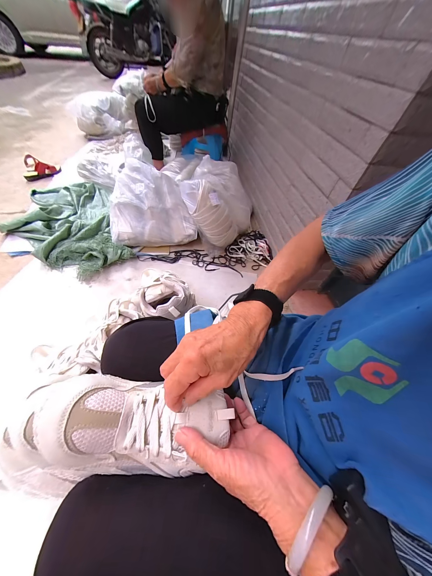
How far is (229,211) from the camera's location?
97.9 centimetres

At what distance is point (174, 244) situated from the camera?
1.055m

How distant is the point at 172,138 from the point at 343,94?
1.694m

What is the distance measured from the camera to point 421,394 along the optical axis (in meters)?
0.164

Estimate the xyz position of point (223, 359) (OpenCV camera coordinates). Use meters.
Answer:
(0.008, 0.072, 0.206)

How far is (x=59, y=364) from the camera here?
0.511 metres

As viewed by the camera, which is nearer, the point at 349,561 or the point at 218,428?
the point at 349,561

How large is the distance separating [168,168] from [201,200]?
0.581m

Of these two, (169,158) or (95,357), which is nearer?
(95,357)

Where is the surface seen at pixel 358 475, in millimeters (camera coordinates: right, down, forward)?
(136, 179, 193)

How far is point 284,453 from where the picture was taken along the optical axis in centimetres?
20.3

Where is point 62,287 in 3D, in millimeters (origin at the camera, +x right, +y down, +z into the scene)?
(-660, -2, 866)

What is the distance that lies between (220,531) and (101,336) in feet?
1.431

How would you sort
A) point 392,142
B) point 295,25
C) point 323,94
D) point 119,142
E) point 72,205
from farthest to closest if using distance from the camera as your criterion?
1. point 119,142
2. point 72,205
3. point 295,25
4. point 323,94
5. point 392,142

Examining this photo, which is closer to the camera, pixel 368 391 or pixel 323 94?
pixel 368 391

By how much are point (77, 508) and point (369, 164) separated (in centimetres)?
80.1

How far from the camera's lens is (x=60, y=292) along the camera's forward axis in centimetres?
85.3

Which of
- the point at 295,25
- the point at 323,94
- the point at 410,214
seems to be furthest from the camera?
the point at 295,25

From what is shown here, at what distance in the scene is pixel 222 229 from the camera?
3.168ft

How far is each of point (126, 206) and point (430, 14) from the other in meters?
1.014

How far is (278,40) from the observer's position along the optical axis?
2.999ft

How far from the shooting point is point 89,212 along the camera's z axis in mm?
1197

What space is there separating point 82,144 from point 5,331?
80.95 inches
